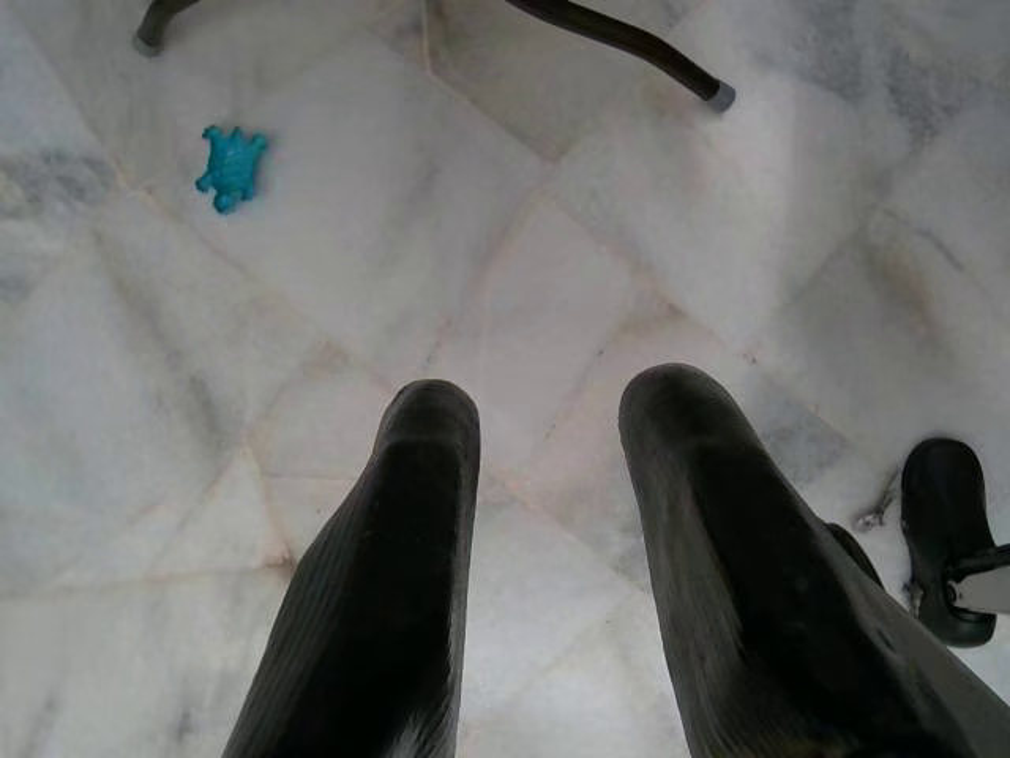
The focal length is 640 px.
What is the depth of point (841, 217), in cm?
64.2
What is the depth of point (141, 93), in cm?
71.4
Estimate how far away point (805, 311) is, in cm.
64.3
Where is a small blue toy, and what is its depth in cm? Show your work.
Pixel: (232, 165)
Opposite edges: (223, 213), (237, 127)
Apparent size = √((237 - 223)² + (213 - 127)²) = 87 px
Actual size ≈ 9.5 cm
Distance from the camera = focal length · actual size / apparent size = 640 · 9.5 / 87 = 69.9 cm
